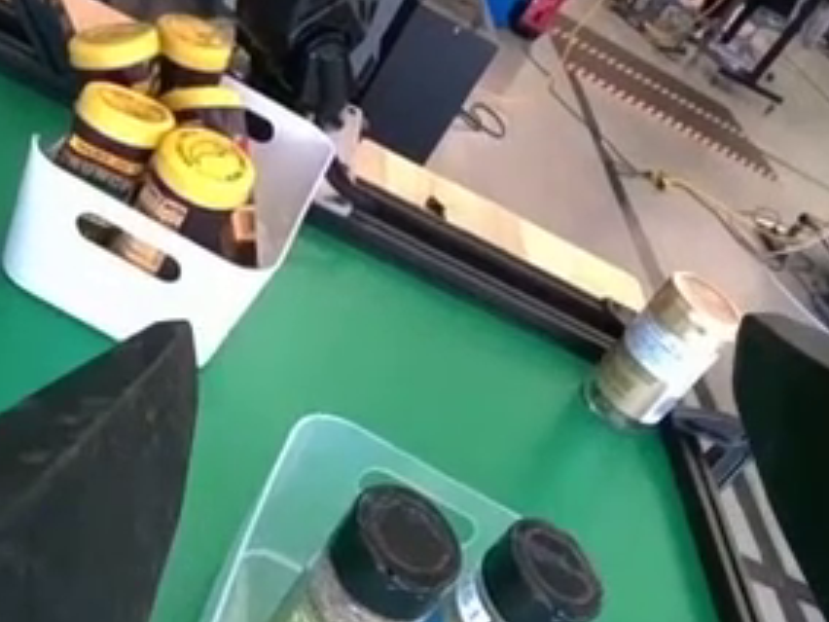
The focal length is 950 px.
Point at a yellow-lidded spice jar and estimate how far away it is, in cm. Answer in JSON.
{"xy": [124, 121], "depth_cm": 46.3}
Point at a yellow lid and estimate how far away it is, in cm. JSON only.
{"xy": [202, 164], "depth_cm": 46.4}
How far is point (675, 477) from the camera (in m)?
0.67
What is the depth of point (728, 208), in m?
4.32
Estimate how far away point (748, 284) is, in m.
3.69
